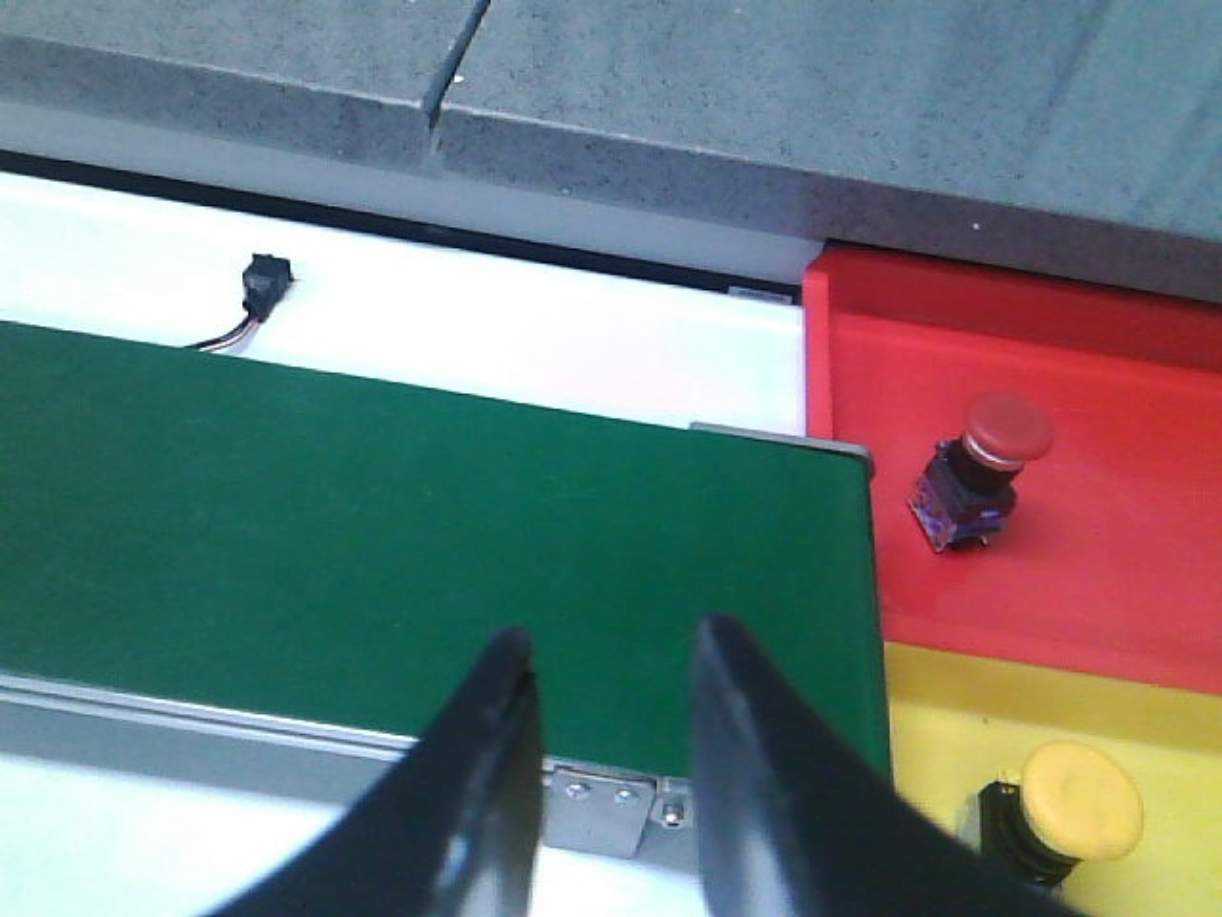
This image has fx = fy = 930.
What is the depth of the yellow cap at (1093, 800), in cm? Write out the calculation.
Physical span ≈ 3.7 cm
Endpoints: (1022, 800), (1140, 800)
Span in pixels = 1140 − 1022 = 118 px
Depth = focal length × physical span / span in pixels = 930 × 3.7 / 118 = 29.2 cm
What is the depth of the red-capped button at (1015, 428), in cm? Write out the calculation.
Physical span ≈ 3.5 cm
Endpoints: (965, 428), (1053, 428)
Span in pixels = 1053 − 965 = 88 px
Depth = focal length × physical span / span in pixels = 930 × 3.5 / 88 = 37.0 cm
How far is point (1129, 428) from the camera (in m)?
0.50
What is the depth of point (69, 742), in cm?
32.2
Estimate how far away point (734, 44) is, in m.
0.55
